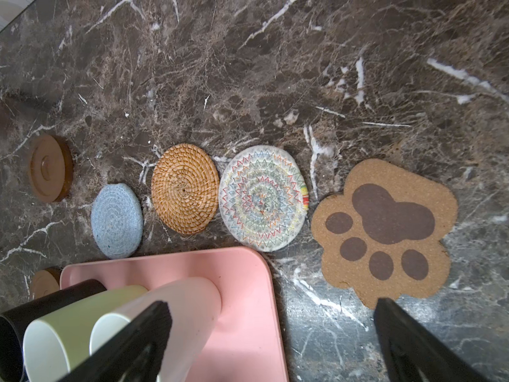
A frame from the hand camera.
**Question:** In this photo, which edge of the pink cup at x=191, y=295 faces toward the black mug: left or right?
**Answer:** left

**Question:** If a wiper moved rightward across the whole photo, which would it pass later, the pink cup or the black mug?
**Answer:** the pink cup

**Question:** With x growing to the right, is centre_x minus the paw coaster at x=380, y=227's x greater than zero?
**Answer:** no

